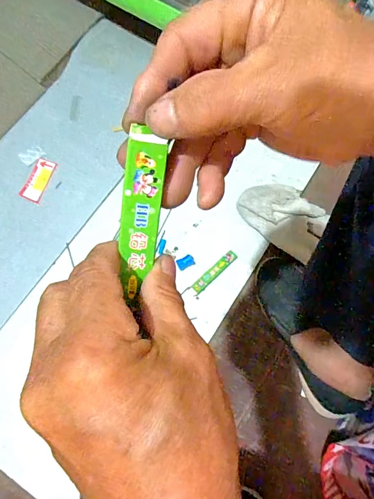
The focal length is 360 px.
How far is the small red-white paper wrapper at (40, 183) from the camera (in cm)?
70.3
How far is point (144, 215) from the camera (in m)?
0.17
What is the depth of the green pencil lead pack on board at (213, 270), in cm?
65.6
